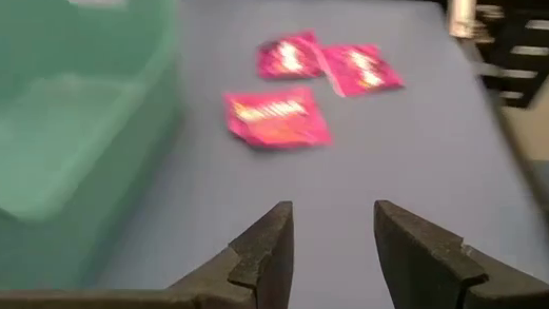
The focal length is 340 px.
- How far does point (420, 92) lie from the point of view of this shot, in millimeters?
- Somewhere near 347 mm.
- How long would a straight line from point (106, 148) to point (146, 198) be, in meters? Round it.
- About 0.07 m, straight-line.
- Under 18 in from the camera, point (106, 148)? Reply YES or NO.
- YES.
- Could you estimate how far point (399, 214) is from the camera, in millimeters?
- Depth: 90 mm.
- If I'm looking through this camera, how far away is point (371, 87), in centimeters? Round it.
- Roughly 35 cm from the viewpoint.
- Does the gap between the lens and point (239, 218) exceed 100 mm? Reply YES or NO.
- YES.
